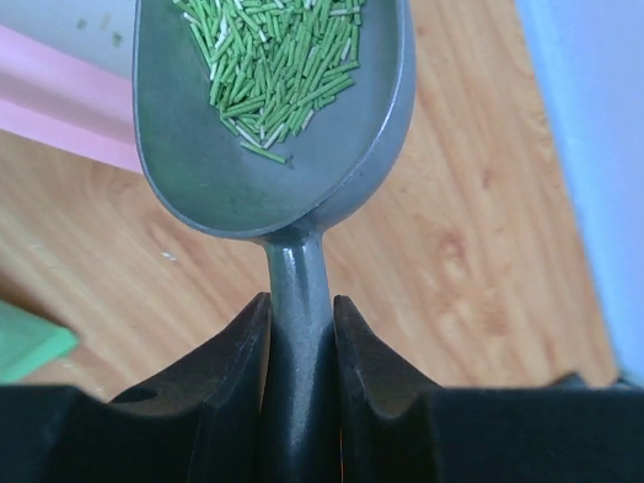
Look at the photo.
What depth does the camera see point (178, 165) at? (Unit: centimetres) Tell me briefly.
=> The range from the camera to point (178, 165) is 13.5 cm.
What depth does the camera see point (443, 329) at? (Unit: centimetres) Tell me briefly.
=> The range from the camera to point (443, 329) is 46.9 cm.
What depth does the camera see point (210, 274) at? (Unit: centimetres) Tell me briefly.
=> The range from the camera to point (210, 274) is 34.6 cm.
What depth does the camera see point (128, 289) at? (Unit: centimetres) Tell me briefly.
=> The range from the camera to point (128, 289) is 32.2 cm.
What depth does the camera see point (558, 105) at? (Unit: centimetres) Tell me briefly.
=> The range from the camera to point (558, 105) is 45.6 cm.
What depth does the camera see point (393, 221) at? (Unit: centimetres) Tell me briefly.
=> The range from the camera to point (393, 221) is 40.7 cm.
